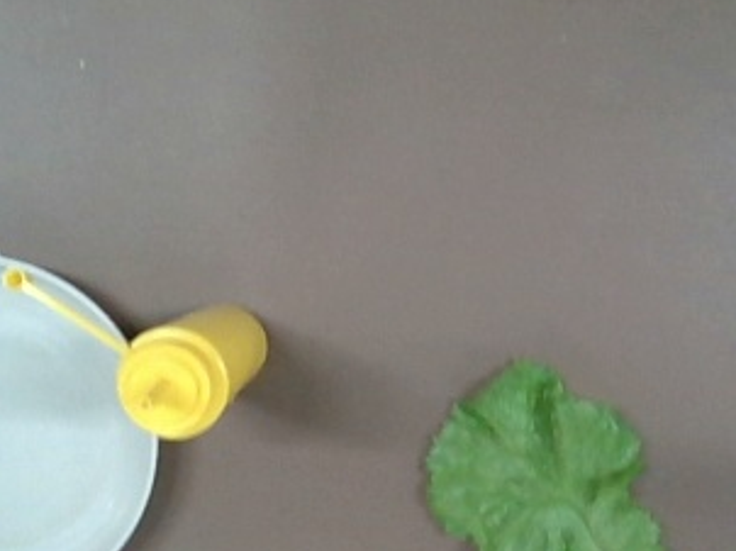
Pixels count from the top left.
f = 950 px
- Where along the depth axis is pixel (132,188), counting from the camera (cm)? Just the number.
= 54.2
- What's the distance from my viewpoint to the lettuce (cm)? Just the number.
= 53.0
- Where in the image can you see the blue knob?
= Not in this picture
